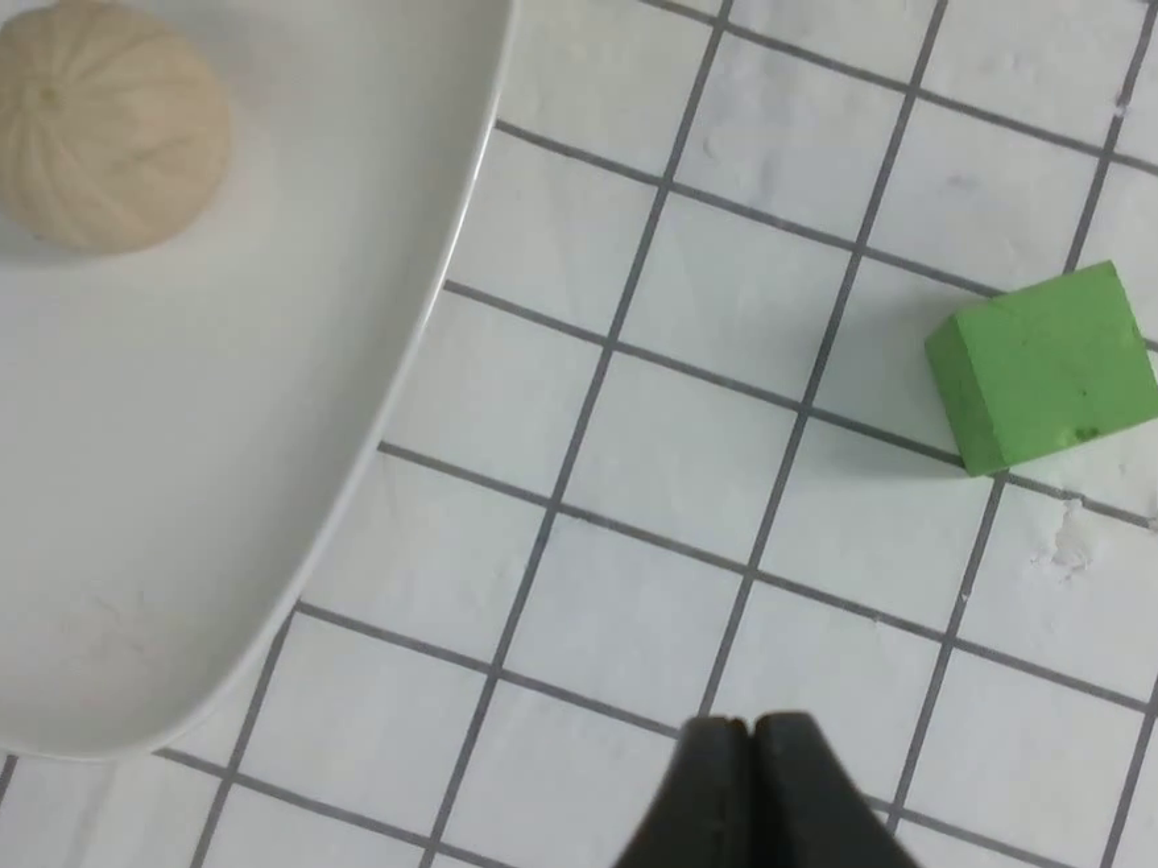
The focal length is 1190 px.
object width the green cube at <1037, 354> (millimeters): 44
